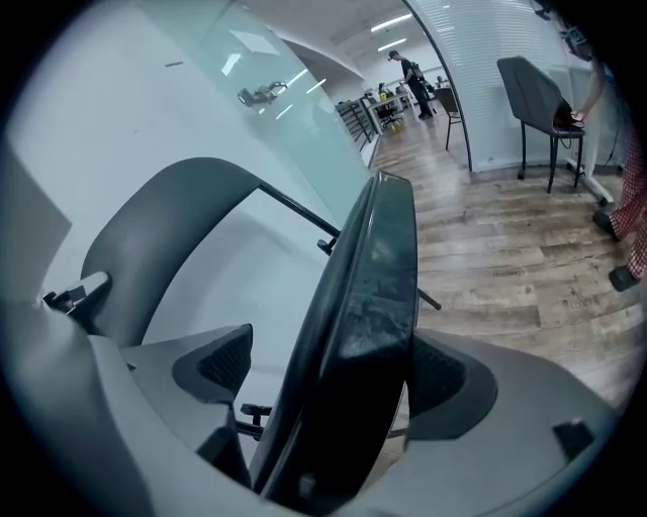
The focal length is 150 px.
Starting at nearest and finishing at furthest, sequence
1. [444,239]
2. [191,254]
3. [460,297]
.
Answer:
1. [191,254]
2. [460,297]
3. [444,239]

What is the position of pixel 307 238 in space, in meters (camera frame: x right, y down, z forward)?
(-0.080, -0.075, 0.708)

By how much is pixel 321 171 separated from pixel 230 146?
461mm

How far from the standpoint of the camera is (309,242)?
714 mm

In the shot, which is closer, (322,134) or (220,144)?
(220,144)

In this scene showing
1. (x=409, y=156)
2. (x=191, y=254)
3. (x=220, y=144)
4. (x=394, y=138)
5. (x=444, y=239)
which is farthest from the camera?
(x=394, y=138)

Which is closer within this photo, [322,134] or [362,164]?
[322,134]

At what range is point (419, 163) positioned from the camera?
53.85 inches

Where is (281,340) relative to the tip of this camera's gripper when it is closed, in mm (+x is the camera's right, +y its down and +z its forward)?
(-161, 280, 428)

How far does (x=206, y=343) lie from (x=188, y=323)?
414 millimetres

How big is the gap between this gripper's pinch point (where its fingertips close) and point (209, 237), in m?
0.447

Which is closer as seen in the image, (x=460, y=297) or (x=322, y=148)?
(x=460, y=297)

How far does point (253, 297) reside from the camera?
0.478m

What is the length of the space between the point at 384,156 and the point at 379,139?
1323mm

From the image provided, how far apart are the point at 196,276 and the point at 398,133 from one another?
378.5cm

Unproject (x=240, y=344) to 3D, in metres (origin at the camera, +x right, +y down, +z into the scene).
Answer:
(-0.058, 0.062, 0.088)

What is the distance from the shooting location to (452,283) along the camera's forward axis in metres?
0.588

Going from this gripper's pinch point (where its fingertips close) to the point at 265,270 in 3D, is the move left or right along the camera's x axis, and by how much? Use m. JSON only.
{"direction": "left", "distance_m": 0.207}

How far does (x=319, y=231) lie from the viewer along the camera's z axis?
781 mm

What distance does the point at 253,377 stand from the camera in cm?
42.0

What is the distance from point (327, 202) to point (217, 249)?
558 mm

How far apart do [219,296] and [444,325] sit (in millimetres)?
838

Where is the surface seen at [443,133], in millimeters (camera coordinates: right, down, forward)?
(1720, -1765, 1528)

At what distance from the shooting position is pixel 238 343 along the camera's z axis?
0.282 ft

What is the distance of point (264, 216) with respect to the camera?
540mm

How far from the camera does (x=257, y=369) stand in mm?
438

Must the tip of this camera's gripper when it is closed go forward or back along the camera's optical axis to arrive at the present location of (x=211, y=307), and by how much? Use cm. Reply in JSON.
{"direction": "forward", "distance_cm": 26.4}
